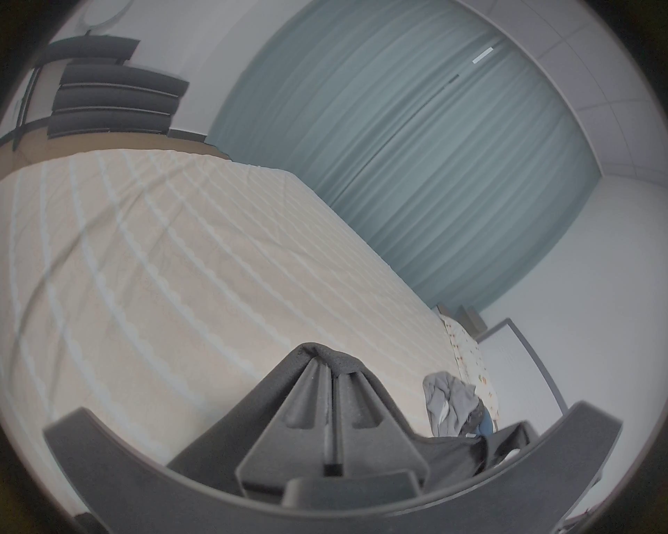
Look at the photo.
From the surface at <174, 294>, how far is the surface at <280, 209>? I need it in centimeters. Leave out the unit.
49.7
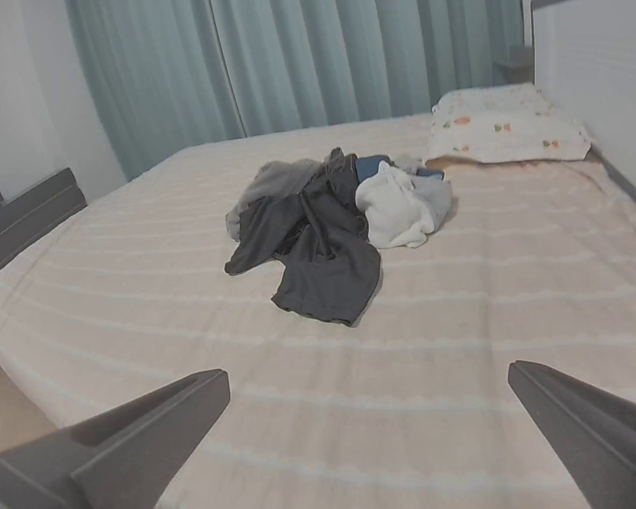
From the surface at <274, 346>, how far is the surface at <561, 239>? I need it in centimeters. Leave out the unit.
47.6
